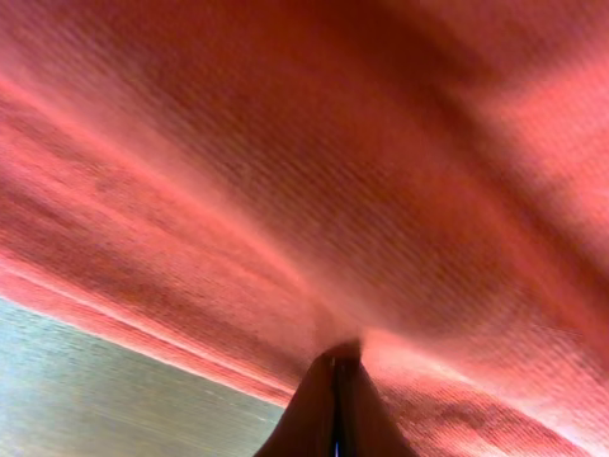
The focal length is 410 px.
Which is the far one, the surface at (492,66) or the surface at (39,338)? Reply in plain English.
The surface at (39,338), I'd say.

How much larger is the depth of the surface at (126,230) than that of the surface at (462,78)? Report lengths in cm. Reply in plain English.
3.0 centimetres, approximately.

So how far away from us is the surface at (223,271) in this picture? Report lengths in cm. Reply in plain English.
It's 9.8 centimetres away.

